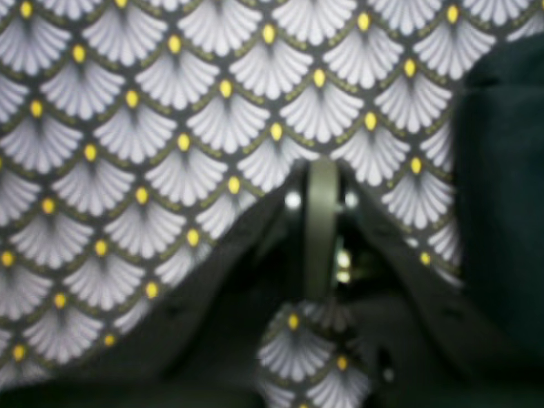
Given the tablecloth located at x=86, y=127 and the point at x=477, y=346, return the one farther from the camera.
tablecloth located at x=86, y=127
how far away is the point at x=195, y=214 from the camera in this shot
Give it in inches. Digits only.
5.5
What depth does the camera see the point at x=192, y=165 at (inches)? Digits only.
5.5
